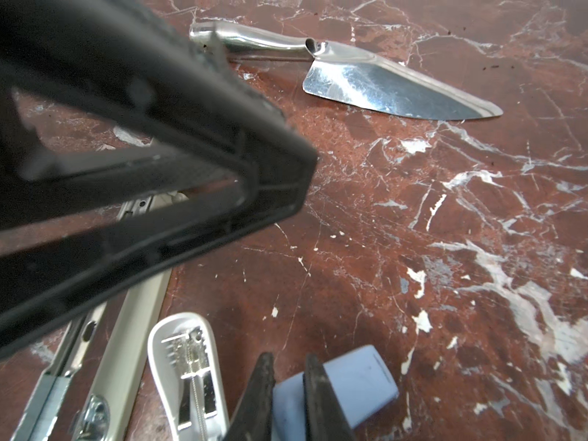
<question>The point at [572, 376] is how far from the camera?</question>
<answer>~127 mm</answer>
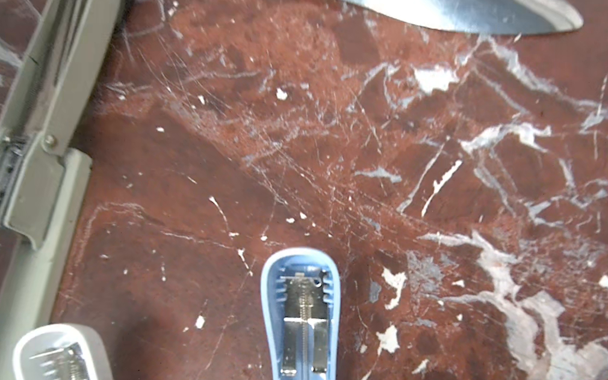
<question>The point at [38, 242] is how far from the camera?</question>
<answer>~193 mm</answer>
